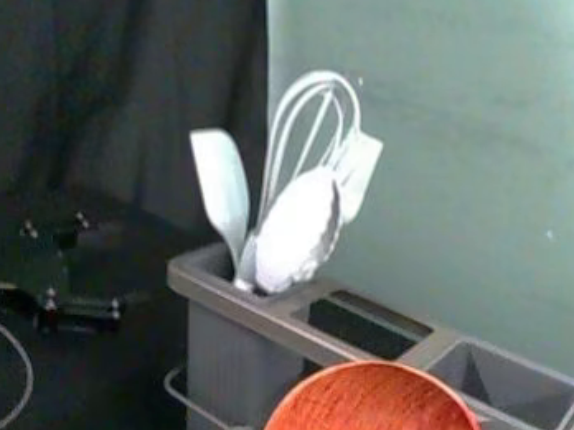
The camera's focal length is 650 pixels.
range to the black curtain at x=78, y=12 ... 87.2 centimeters
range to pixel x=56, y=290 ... 44.1 centimeters
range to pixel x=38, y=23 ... 84.2 centimeters
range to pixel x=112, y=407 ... 49.6 centimeters
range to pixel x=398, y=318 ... 34.2 centimeters
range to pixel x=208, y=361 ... 37.8 centimeters
